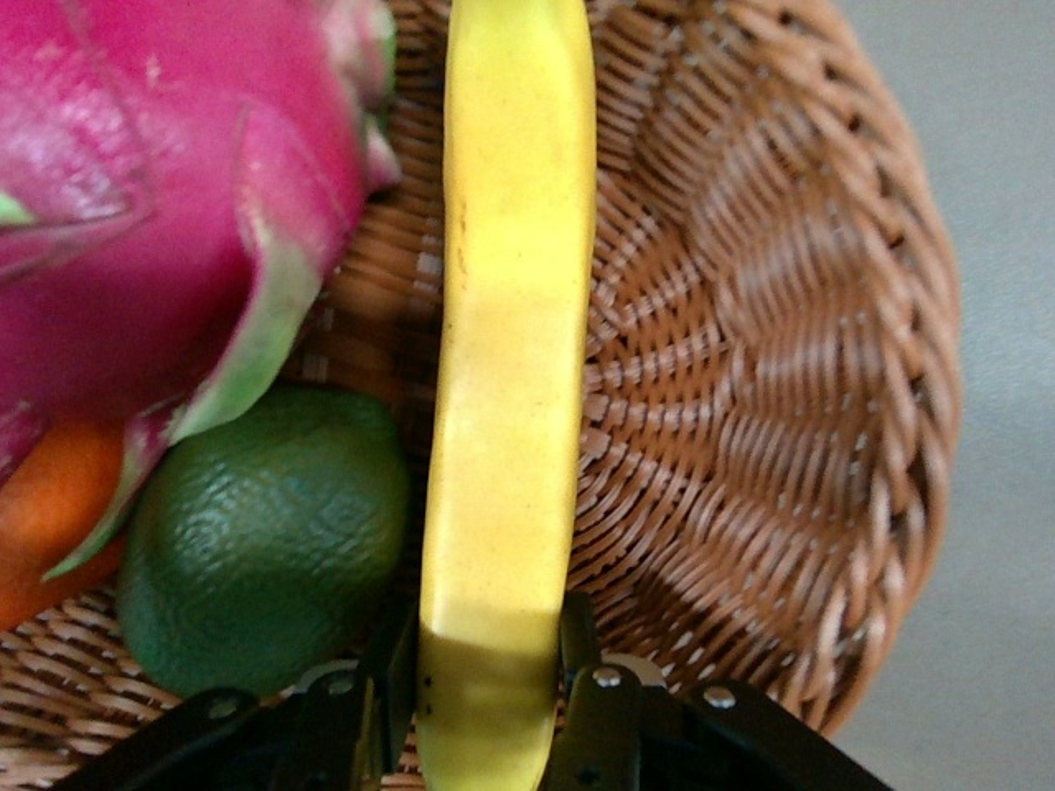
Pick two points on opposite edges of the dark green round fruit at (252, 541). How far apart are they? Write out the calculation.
True span: about 6.4 cm
Opposite edges: (130, 517), (394, 570)
Span in pixels = sqrt((394 - 130)^2 + (570 - 517)^2) = 269 px
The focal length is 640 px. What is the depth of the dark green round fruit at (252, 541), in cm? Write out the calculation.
Distance from the camera = focal length * true span / span in pixels = 640 * 6.4 / 269 = 15.2 cm
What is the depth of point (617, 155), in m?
0.175
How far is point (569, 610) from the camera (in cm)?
14.7
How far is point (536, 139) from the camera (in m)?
0.131
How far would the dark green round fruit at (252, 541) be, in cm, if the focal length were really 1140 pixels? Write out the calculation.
Distance from the camera = focal length * true span / span in pixels = 1140 * 6.4 / 269 = 27.1 cm
